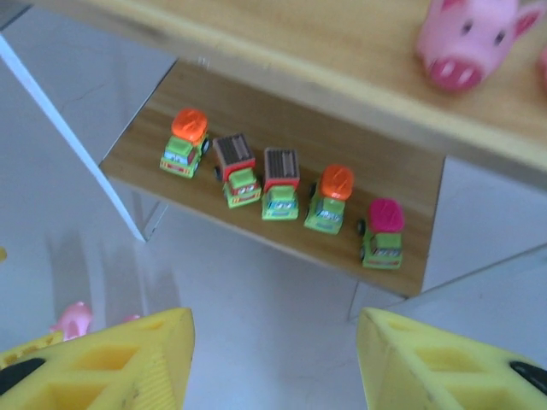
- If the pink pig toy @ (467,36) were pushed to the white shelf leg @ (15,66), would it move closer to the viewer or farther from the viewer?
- farther
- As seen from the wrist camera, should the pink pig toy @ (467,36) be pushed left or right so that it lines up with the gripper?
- left
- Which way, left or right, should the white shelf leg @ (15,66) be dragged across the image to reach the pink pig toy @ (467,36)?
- right
